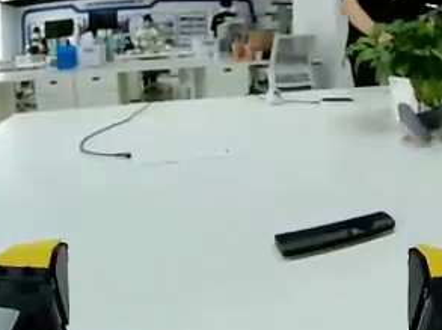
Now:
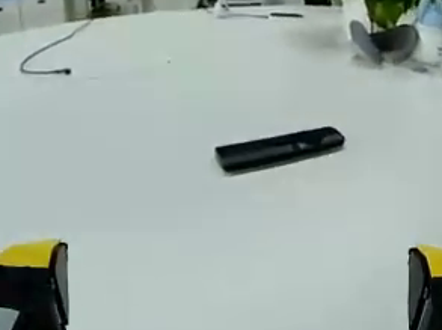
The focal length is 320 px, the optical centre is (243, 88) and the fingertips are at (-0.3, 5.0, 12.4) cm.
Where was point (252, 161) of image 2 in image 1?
[309, 247]
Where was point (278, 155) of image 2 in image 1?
[332, 241]
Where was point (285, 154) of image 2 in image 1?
[340, 239]
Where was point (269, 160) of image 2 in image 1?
[324, 245]
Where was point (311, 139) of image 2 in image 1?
[363, 224]
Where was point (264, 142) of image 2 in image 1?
[320, 229]
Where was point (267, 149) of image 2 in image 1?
[323, 236]
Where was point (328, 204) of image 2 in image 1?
[378, 284]
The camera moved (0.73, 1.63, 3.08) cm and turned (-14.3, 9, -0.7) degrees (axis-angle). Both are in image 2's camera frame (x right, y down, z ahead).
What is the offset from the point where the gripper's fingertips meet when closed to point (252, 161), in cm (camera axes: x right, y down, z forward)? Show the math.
Same point in image 1: (309, 247)
Lens distortion: too large to triangulate
Depth by eye ≈ 32.3 cm
Right of the camera ≈ 0.9 cm
Down from the camera ≈ 7.6 cm
From the fingertips = (right, down, depth) - fingertips = (0.9, 7.6, 32.3) - (-0.3, 5.0, 12.4) = (1.2, 2.6, 19.9) cm
Is that point where the fingertips would close? no
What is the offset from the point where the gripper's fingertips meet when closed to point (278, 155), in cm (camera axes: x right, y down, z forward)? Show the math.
Same point in image 1: (332, 241)
Lens distortion: too large to triangulate
Depth by eye ≈ 33.2 cm
Right of the camera ≈ 3.7 cm
Down from the camera ≈ 7.1 cm
From the fingertips = (right, down, depth) - fingertips = (3.7, 7.1, 33.2) - (-0.3, 5.0, 12.4) = (4.0, 2.1, 20.8) cm
Is that point where the fingertips would close? no
